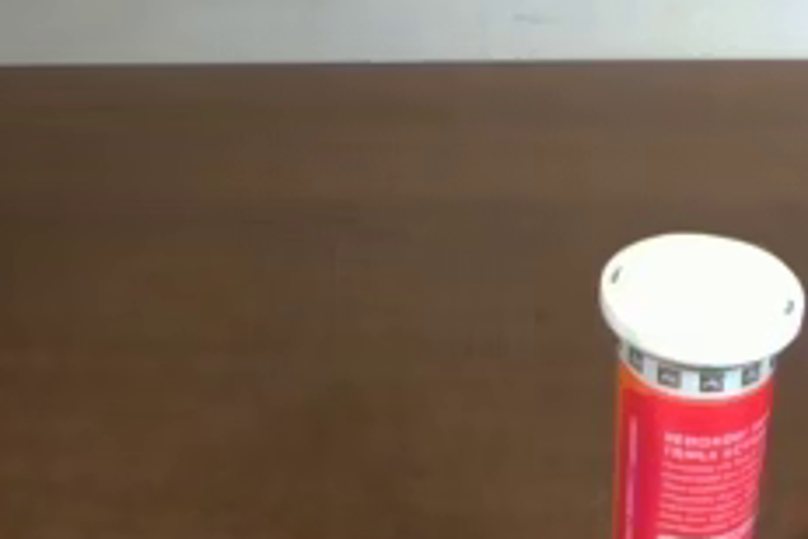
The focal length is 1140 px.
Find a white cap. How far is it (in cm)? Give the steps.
Position in the image: (697, 292)
Opposite edges: (603, 301), (802, 301)
Apparent size = 802 - 603 = 199 px
Actual size ≈ 3.2 cm
Depth = focal length * actual size / apparent size = 1140 * 3.2 / 199 = 18.3 cm
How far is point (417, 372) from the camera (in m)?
0.40
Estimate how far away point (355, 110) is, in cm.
59.3
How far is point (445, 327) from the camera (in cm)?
42.2
